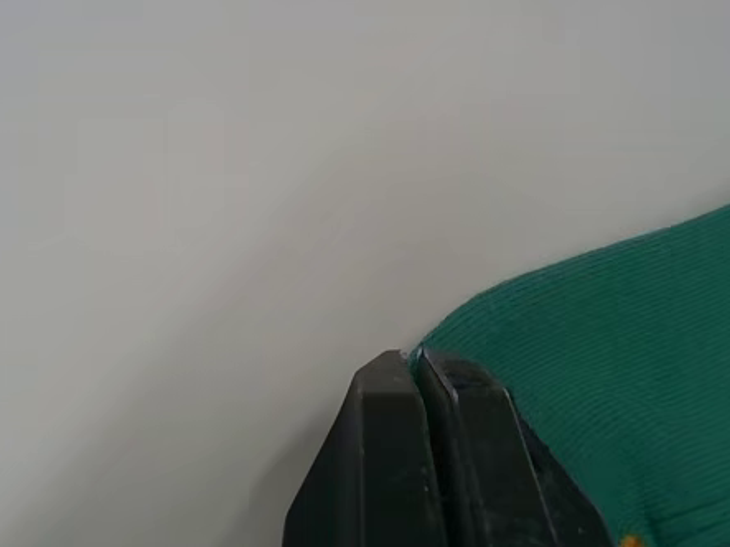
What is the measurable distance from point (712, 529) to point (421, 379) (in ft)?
0.185

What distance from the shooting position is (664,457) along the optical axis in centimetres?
10.6

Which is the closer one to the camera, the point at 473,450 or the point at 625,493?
the point at 473,450

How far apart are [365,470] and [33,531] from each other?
0.063 m

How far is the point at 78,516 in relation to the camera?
0.316 feet

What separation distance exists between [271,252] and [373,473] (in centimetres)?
7.1

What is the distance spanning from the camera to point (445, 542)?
5.8cm

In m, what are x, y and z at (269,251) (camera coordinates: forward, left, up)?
(0.127, 0.019, 0.004)

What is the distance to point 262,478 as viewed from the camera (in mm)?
103

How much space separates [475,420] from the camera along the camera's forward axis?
2.73 inches

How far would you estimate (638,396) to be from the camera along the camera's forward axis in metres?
0.112

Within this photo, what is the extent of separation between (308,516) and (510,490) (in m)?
0.020

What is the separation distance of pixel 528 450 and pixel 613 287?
62 mm

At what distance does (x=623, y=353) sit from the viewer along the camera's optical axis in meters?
0.116

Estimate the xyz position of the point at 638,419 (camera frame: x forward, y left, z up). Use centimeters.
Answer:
(10.9, -4.6, -2.5)

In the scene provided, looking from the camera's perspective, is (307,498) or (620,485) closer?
(307,498)

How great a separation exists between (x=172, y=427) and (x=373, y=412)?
1.97 inches

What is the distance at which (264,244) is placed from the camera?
12.8 cm

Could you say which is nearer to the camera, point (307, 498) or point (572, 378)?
point (307, 498)

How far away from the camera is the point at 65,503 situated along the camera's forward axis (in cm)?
9.7

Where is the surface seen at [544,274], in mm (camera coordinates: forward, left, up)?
(120, -33, 0)
